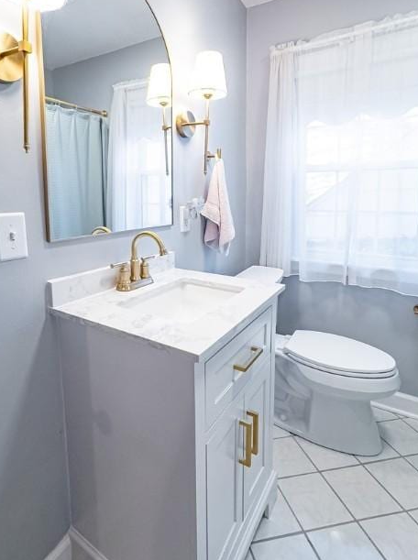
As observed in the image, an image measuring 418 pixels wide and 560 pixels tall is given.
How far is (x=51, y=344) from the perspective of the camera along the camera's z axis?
39.0 inches

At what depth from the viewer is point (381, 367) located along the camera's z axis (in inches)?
59.4

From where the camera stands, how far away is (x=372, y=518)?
132 centimetres

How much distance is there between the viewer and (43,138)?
87 cm

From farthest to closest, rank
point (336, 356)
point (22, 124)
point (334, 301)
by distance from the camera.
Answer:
point (334, 301), point (336, 356), point (22, 124)

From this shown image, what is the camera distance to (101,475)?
3.28 feet

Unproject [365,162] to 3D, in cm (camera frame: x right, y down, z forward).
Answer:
(86, -65, 171)

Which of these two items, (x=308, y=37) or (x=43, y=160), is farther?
(x=308, y=37)

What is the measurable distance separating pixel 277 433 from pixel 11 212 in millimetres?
1670

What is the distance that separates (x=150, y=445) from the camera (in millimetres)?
846

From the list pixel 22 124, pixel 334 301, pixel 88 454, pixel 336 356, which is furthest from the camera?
pixel 334 301

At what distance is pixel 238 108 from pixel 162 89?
84 centimetres

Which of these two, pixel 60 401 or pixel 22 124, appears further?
pixel 60 401

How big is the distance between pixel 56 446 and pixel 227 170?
1.56 metres

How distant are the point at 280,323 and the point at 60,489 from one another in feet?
4.99

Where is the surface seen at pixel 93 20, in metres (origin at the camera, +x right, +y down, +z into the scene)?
(-0.37, -0.84, 0.97)

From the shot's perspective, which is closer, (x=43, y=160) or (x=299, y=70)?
(x=43, y=160)

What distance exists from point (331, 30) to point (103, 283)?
1.85m

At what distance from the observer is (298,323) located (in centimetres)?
214

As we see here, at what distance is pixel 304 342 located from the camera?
172 cm

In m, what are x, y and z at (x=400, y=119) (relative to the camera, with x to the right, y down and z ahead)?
(0.99, -0.83, 1.60)

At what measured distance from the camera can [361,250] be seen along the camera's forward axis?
1821 millimetres

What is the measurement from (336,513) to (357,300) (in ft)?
3.51
